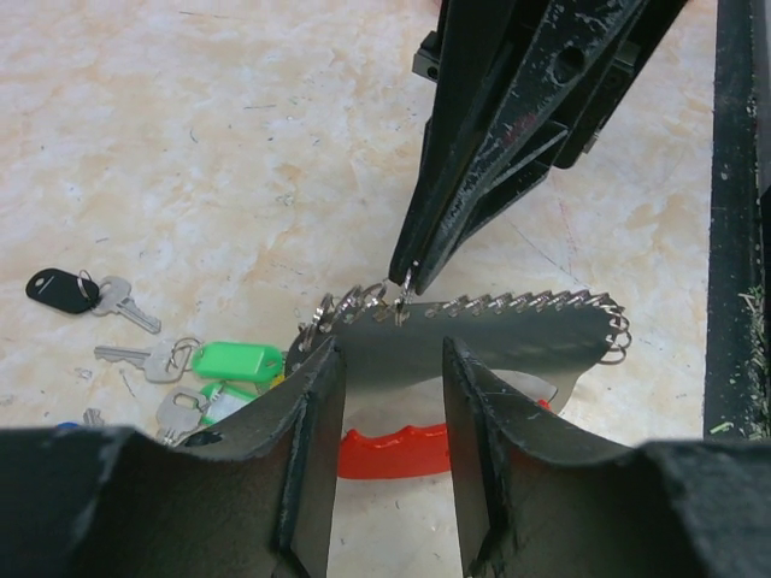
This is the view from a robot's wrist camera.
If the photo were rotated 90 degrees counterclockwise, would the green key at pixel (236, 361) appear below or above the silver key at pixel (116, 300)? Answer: Above
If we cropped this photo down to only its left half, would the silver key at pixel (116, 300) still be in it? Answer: Yes
